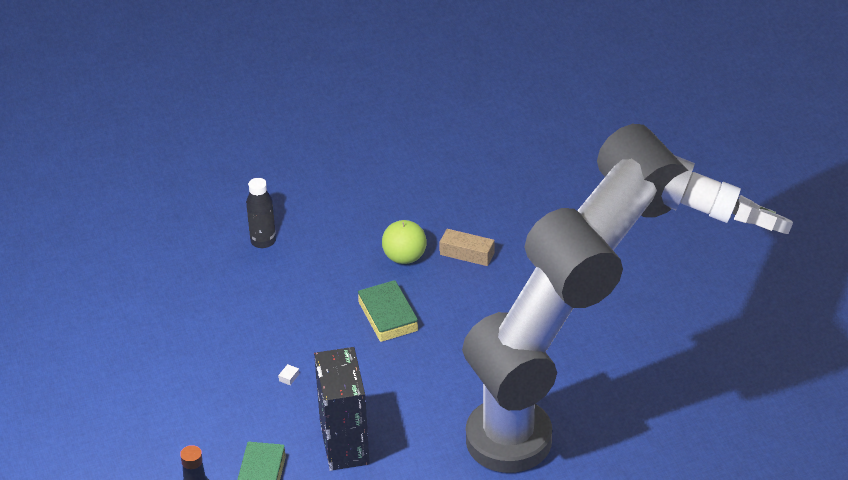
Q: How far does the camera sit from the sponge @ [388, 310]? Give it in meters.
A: I'd estimate 3.39 m.
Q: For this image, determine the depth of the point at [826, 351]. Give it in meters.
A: It's 3.34 m away.
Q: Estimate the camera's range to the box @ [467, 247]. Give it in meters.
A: Approximately 3.50 m.
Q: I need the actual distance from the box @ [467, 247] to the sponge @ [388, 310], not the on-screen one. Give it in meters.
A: ~0.20 m
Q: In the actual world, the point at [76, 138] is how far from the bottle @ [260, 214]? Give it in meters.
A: I'd say 0.48 m.
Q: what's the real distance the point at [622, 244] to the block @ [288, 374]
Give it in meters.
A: Around 0.64 m, point to point.
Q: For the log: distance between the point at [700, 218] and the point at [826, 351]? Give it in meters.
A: 0.37 m
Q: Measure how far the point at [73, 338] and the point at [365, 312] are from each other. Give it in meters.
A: That's roughly 0.49 m.
